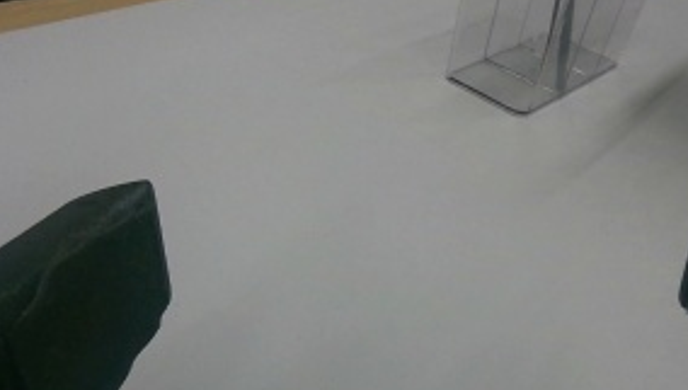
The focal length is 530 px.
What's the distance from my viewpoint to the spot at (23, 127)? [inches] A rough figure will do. Around 10 in.
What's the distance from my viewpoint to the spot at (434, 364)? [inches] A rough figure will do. Around 7 in.
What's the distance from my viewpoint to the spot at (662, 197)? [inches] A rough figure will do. Around 10 in.
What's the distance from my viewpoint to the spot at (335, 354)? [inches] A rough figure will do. Around 7 in.
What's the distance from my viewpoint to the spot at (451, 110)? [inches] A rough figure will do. Around 12 in.
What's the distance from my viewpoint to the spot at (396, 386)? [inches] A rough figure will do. Around 6 in.
